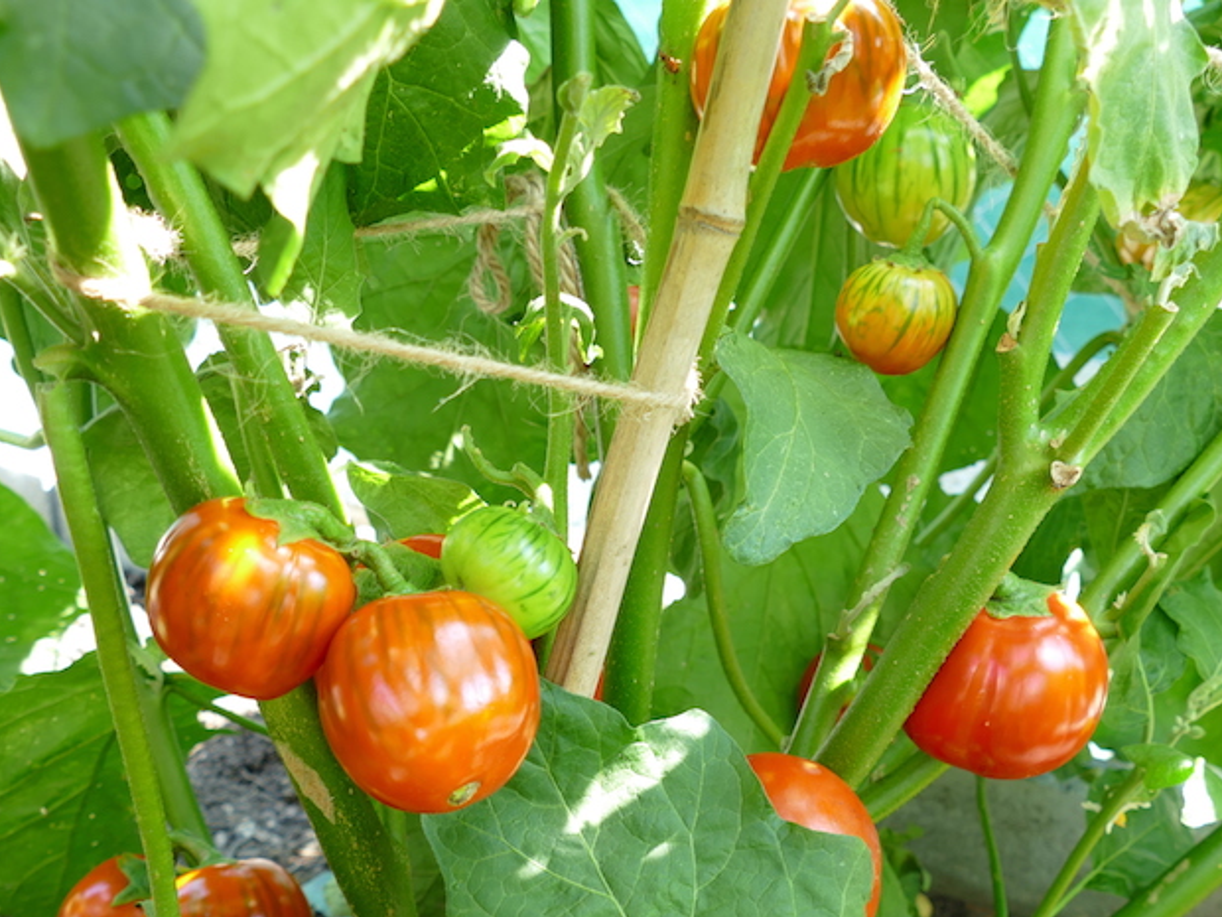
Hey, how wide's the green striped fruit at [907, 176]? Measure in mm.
40mm
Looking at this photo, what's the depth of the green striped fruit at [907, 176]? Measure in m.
0.471m
